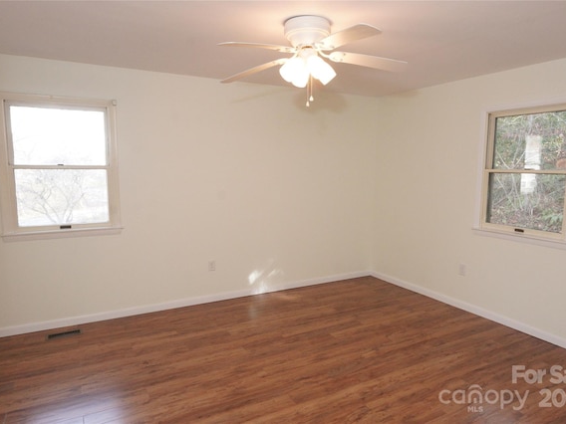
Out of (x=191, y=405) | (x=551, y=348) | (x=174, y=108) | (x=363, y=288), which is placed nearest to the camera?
(x=191, y=405)

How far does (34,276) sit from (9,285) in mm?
191

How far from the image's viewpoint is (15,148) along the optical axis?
3.29 metres

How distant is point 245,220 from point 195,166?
83 cm

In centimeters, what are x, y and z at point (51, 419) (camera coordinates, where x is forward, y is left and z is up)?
(226, 139, -125)

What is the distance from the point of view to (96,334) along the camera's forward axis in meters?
3.38

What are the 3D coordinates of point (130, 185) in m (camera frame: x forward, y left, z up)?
(3.70, 1.51, 0.26)

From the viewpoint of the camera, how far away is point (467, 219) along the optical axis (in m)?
3.85

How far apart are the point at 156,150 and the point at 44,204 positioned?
3.65 ft

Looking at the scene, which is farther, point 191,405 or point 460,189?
point 460,189

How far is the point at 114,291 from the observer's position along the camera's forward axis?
12.2ft

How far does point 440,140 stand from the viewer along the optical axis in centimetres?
411

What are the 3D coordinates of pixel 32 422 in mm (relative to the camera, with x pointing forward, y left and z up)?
(2233, 1484, -1251)

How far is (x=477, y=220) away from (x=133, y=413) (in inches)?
137

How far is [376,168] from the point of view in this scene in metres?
5.07

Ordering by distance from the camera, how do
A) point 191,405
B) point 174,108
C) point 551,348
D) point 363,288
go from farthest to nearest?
1. point 363,288
2. point 174,108
3. point 551,348
4. point 191,405

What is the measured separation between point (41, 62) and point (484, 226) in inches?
175

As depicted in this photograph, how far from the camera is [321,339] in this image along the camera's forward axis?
3.24m

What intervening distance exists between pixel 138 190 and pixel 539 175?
12.6ft

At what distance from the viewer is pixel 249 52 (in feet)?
9.75

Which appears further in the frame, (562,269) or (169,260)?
(169,260)

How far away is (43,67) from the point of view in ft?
10.8

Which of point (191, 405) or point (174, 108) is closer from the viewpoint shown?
point (191, 405)
